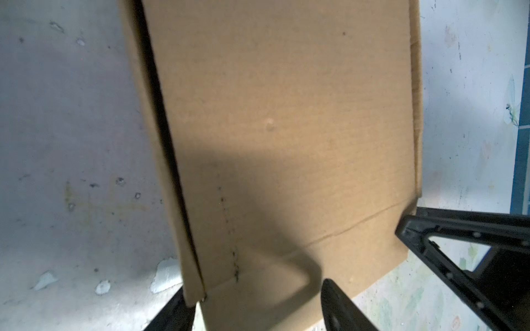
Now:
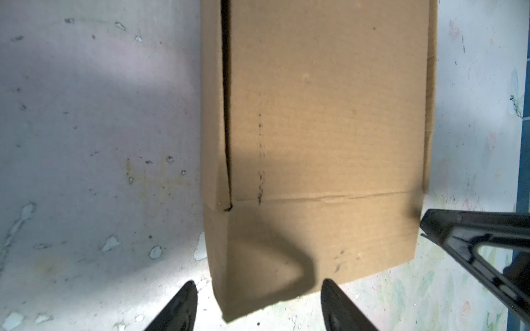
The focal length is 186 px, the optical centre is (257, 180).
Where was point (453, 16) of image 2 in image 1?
[449, 22]
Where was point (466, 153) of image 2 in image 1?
[459, 165]
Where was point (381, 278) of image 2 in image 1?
[367, 299]
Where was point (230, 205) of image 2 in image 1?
moved
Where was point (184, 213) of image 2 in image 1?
[138, 241]
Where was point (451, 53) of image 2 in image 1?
[446, 60]
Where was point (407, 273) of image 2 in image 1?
[395, 292]
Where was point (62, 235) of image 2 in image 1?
out of view
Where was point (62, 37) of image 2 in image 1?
out of view
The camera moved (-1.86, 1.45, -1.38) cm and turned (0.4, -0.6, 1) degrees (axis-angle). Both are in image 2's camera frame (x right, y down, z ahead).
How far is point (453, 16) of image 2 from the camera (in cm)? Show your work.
Match in image 1: (449, 22)
Lens distortion: small, but non-square pixels can throw off triangulation
Estimated depth ≈ 24.8 cm
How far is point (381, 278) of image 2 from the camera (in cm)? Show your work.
Match in image 1: (367, 299)
Lens distortion: small, but non-square pixels can throw off triangulation
Estimated depth ≈ 20.8 cm
